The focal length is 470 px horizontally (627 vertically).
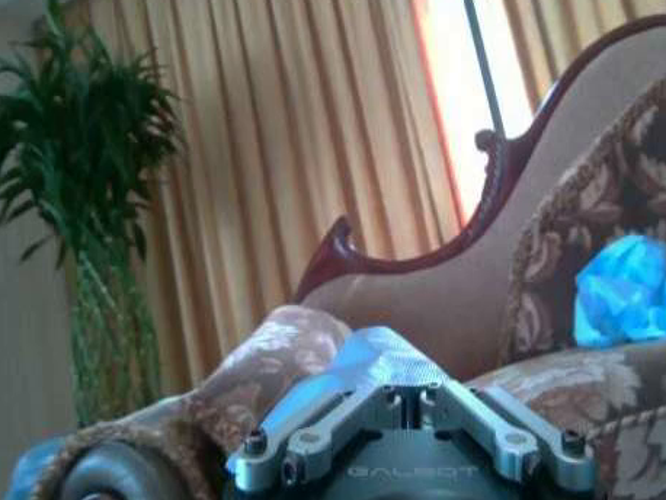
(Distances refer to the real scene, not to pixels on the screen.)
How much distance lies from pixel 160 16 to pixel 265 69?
66.9cm

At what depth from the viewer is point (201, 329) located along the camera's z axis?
2.631 m

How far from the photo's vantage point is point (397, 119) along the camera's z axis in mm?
2327

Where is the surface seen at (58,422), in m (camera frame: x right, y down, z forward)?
(-1.385, 0.654, 2.544)

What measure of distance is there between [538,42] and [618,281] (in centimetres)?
139.5

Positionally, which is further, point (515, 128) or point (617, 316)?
point (515, 128)

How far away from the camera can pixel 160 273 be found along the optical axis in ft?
8.714

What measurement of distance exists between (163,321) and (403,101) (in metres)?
1.543

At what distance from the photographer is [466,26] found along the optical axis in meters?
2.248

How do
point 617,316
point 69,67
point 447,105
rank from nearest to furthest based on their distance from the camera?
point 617,316 → point 69,67 → point 447,105

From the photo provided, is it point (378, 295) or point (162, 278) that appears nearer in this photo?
point (378, 295)

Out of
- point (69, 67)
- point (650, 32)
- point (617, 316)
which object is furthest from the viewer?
point (69, 67)

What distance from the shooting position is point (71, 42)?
1.928 meters

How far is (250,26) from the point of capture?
253.4cm

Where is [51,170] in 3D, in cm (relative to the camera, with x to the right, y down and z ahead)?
(-106.6, -22.9, 187.6)

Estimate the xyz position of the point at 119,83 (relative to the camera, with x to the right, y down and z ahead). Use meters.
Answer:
(-0.867, -0.514, 1.985)

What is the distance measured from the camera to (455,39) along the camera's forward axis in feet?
7.425

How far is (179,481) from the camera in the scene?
36.57 inches

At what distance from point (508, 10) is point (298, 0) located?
1072 mm

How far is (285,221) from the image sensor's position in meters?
2.520

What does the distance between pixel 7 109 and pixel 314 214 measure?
1.318 metres

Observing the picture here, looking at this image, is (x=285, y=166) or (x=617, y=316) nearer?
(x=617, y=316)

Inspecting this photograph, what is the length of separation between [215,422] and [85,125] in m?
1.323
